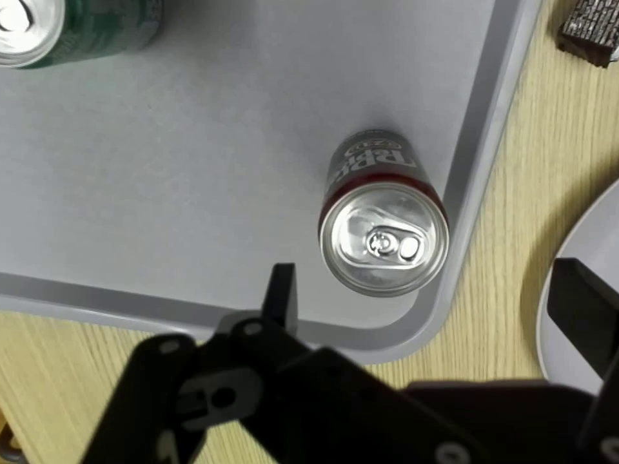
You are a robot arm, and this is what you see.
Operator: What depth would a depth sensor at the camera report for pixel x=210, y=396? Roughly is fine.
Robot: 10 centimeters
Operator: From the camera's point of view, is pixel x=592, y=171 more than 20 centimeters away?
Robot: yes
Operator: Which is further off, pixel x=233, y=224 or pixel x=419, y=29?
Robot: pixel x=233, y=224
